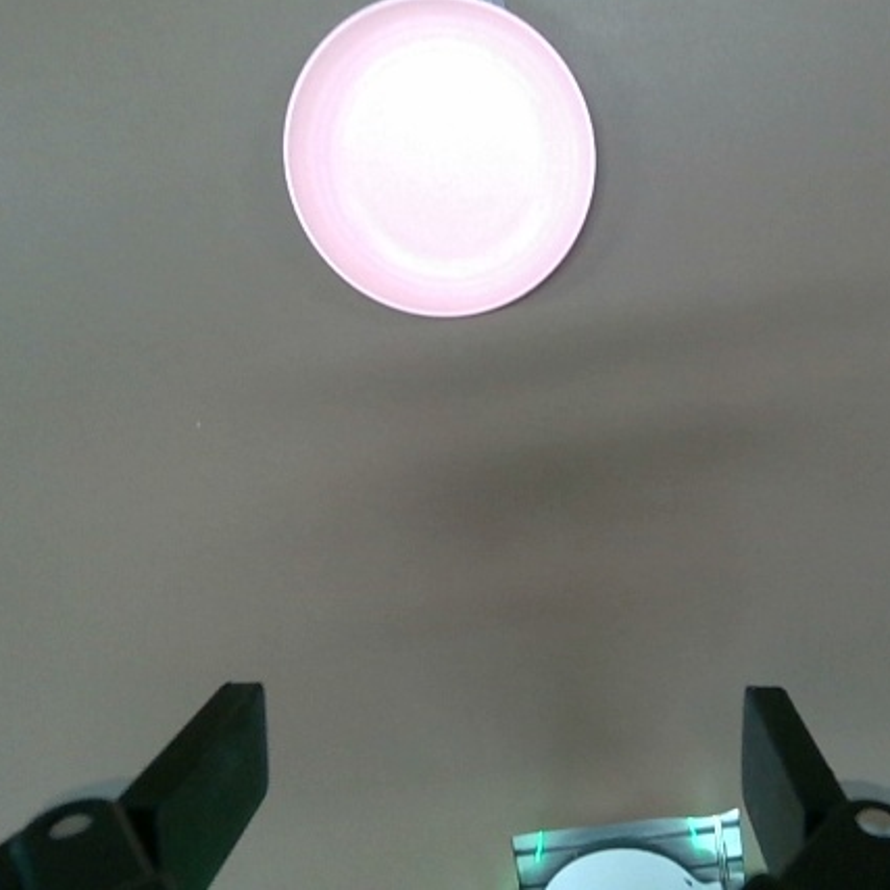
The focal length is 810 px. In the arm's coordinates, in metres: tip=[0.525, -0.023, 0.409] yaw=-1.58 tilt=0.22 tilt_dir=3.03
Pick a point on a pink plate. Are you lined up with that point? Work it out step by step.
Pink plate: at (438, 134)
Going straight down, the gripper lands at: (557, 304)
Offset right in the picture ≈ -0.075 m
Offset up in the picture ≈ 0.113 m
Picture right, in the arm's axes = (cos(yaw), sin(yaw)) = (cos(-1.58), sin(-1.58)) = (-0.009, -1.000)
Picture up, in the arm's axes = (-sin(yaw), cos(yaw)) = (1.000, -0.009)
Move = offset right × picture right + offset up × picture up = -0.075 × (-0.009, -1.000) + 0.113 × (1.000, -0.009) = (0.114, 0.074) m
Target = tip + move = (0.525, -0.023) + (0.114, 0.074) = (0.639, 0.051) m
Length of the move = √(0.114² + 0.074²) = 0.136 m
Lined up (within 0.02 m)? 0.136 ≥ 0.02, so no
